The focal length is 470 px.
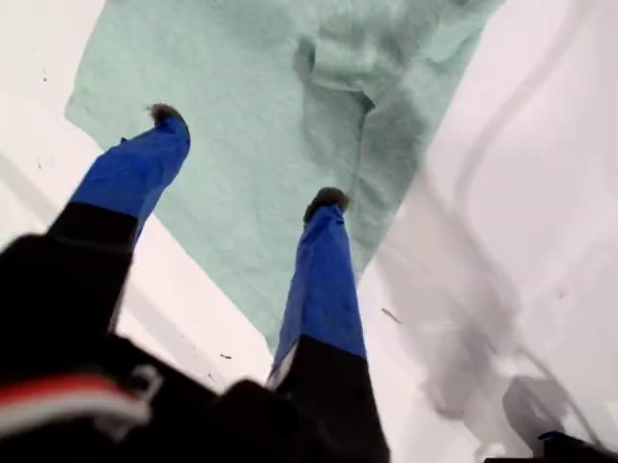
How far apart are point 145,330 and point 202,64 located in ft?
0.777

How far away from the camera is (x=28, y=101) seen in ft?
1.332

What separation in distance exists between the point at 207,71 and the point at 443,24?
15.5 cm

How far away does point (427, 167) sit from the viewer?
271 mm

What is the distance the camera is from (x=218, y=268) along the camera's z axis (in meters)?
0.365

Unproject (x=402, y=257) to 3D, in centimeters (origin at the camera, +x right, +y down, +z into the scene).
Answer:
(6.0, 1.6, 29.3)

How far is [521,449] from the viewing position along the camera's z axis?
29.8 centimetres

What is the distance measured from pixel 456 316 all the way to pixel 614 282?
84 mm

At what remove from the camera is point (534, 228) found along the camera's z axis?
25.7 centimetres

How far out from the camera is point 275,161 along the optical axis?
1.025ft

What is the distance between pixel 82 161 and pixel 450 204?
0.301 meters

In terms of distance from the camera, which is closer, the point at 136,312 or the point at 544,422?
the point at 544,422

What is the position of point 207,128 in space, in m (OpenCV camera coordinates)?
(-0.068, -0.071, 0.328)

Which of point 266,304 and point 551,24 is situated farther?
point 266,304

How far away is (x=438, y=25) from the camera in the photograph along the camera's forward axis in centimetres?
24.1

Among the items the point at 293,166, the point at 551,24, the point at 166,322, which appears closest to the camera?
the point at 551,24

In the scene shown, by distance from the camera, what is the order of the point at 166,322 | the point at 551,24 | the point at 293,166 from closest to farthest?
the point at 551,24 < the point at 293,166 < the point at 166,322

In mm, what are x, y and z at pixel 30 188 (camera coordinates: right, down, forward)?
(-250, -40, 435)

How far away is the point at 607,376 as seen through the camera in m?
0.263

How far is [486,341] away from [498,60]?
0.160 meters

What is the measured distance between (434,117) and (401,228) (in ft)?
0.222

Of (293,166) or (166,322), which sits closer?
(293,166)

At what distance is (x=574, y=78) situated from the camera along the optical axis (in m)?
0.228
